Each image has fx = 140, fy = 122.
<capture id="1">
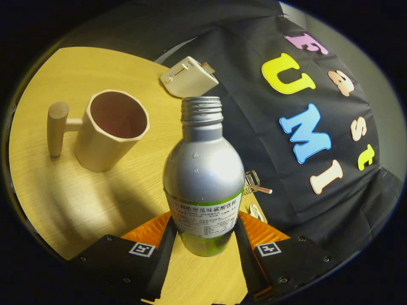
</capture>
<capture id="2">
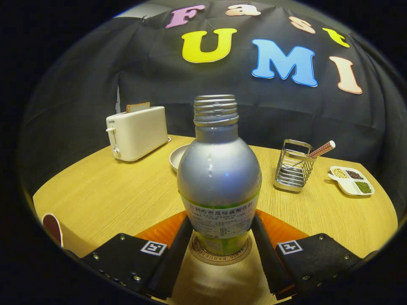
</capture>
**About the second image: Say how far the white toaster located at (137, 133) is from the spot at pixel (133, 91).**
Approximately 59.6 centimetres.

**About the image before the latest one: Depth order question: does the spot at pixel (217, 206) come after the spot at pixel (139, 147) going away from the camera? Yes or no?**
No.

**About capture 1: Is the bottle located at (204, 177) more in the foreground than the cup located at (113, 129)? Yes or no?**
Yes.

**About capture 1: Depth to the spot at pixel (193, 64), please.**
Approximately 40.1 centimetres.

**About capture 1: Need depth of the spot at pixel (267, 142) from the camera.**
Approximately 71.4 centimetres.

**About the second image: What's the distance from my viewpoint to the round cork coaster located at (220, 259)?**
Approximately 11.3 centimetres.

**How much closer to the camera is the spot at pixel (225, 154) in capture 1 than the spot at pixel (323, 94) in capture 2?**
28.9 centimetres.

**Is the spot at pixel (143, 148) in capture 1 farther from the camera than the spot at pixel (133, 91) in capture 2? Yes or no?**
No.

